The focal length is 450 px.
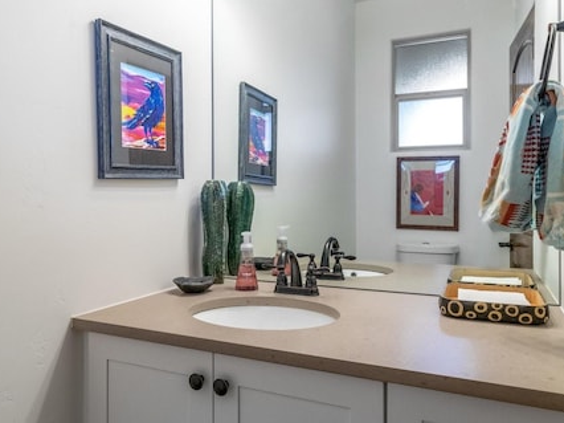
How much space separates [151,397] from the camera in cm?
108

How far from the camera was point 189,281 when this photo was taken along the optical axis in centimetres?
144

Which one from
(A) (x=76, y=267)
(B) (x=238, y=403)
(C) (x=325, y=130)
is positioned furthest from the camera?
(C) (x=325, y=130)

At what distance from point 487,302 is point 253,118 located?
1078 millimetres

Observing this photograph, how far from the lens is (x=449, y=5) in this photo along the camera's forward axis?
1446 millimetres

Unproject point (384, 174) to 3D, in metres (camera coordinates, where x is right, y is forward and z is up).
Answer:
(0.35, 1.54, 0.12)

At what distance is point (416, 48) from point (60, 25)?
3.46ft

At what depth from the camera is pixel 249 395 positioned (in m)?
0.96

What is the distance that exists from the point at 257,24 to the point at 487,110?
92 centimetres

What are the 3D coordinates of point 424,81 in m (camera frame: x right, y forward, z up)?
(0.46, 1.49, 0.42)

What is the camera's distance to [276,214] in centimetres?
177

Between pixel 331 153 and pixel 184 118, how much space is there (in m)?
0.53

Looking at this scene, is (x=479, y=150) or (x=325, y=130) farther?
(x=325, y=130)

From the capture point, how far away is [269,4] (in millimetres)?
1773

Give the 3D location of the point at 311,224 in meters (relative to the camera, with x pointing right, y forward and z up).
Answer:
(0.11, 1.69, -0.05)

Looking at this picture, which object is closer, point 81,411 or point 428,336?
point 428,336

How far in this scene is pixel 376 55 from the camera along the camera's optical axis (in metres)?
1.56

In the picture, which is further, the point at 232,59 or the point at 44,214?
the point at 232,59

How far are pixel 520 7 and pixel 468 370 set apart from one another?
1114mm

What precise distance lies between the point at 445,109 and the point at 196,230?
93 centimetres

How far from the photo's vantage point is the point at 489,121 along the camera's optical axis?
139 cm

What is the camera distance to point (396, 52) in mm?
1527

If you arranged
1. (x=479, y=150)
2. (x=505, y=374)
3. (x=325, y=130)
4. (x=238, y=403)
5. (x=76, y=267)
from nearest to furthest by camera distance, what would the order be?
1. (x=505, y=374)
2. (x=238, y=403)
3. (x=76, y=267)
4. (x=479, y=150)
5. (x=325, y=130)
